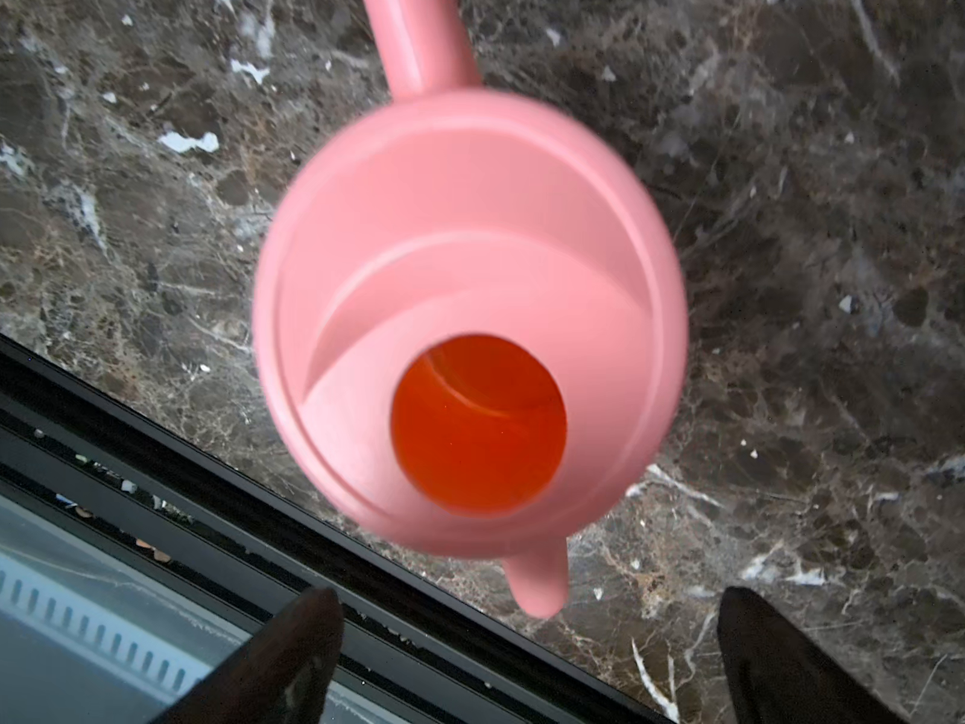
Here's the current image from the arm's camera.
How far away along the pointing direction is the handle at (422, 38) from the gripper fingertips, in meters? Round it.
0.05 m.
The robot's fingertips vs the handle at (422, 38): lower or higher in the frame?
Lower.
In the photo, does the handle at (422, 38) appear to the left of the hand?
Yes.
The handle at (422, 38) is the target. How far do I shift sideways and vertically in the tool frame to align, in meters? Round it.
Left 0.02 m, then up 0.11 m.
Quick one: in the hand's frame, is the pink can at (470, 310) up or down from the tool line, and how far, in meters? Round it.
Up 0.06 m.
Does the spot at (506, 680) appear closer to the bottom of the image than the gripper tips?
Yes.
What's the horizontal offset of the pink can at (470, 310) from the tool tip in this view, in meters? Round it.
Left 0.01 m.
